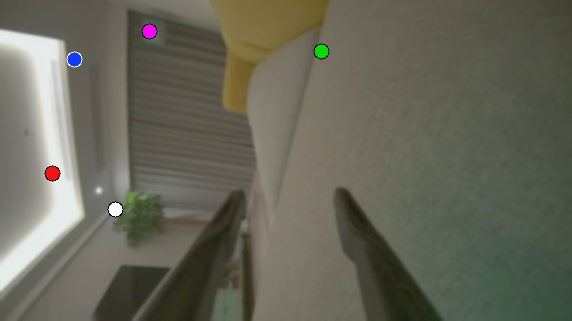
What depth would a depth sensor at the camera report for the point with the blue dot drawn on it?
~2.40m.

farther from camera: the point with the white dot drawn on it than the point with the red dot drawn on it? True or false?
True.

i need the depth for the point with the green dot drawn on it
~0.32m.

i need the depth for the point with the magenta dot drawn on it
~2.50m.

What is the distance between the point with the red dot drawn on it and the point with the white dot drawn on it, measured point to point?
~0.94m.

